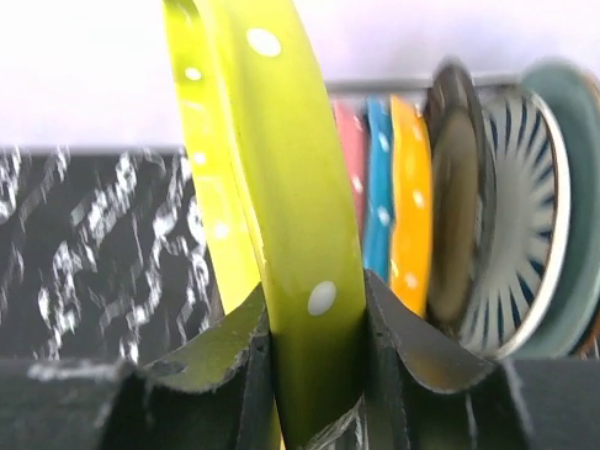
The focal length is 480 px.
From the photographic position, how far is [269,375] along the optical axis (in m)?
0.10

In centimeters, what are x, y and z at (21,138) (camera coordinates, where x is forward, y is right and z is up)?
(61.0, -34.3, 10.7)

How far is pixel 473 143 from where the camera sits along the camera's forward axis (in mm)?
297

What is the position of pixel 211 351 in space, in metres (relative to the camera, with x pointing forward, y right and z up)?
(0.086, -0.015, -0.022)

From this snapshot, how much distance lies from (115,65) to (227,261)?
1.015 ft

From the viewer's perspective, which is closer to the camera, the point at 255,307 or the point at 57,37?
the point at 255,307

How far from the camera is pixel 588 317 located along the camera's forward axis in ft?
0.83

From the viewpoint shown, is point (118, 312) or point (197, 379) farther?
point (118, 312)

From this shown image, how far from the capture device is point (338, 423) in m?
0.12

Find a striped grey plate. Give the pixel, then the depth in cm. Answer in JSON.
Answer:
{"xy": [521, 238], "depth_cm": 29.3}

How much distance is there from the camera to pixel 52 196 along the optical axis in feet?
1.95

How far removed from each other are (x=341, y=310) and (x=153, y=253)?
46.0 cm

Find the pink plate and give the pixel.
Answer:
(350, 151)

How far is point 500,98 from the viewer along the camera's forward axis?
0.35 m

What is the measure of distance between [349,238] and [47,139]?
0.60 m

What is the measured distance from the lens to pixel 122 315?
20.30 inches

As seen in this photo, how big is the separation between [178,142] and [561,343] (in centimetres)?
45.3

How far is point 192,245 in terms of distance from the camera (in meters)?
0.53

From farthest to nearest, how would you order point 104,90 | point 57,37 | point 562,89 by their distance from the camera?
1. point 104,90
2. point 57,37
3. point 562,89

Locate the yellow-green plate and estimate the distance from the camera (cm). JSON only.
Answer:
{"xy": [253, 175], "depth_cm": 9.6}

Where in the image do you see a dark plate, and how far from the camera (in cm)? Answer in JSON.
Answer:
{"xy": [458, 225], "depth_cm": 30.2}
